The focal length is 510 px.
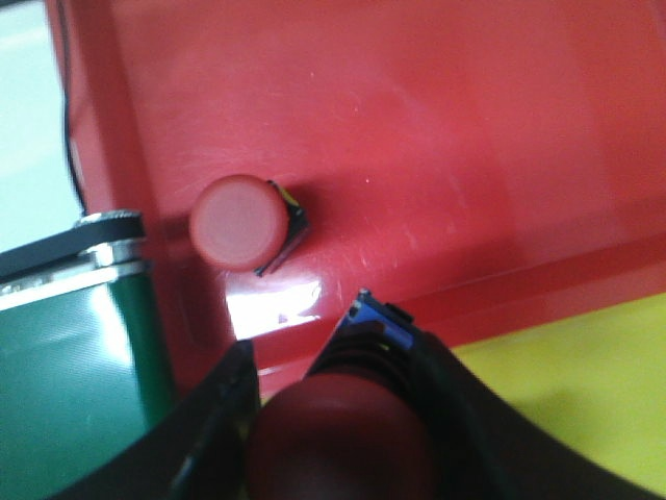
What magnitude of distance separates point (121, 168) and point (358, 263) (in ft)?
0.428

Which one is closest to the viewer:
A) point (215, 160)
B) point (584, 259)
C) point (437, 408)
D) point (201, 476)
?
point (201, 476)

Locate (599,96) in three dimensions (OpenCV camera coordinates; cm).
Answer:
(14.1, -7.4, 26.9)

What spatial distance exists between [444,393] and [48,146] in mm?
275

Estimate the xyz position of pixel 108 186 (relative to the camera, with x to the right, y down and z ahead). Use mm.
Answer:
(-108, -25, 251)

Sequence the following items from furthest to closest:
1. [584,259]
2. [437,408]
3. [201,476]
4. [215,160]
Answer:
1. [215,160]
2. [584,259]
3. [437,408]
4. [201,476]

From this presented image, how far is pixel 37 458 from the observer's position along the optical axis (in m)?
0.206

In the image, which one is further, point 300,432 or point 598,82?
point 598,82

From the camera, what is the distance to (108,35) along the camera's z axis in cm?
28.0

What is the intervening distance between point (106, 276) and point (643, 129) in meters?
0.268

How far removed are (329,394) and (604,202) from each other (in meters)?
0.230

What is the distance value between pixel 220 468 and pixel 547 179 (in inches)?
9.37

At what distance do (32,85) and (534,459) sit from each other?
1.030 feet

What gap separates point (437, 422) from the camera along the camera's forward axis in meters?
0.092

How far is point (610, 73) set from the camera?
27.0 cm

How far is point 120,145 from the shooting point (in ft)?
0.868

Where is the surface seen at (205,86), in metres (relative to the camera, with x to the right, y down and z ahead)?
(-0.068, -0.082, 0.280)

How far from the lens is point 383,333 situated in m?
0.129

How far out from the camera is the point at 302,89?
10.93 inches

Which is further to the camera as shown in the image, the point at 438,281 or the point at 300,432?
the point at 438,281

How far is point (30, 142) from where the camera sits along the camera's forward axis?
0.286 metres

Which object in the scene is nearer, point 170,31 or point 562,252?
point 562,252

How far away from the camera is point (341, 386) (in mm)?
89
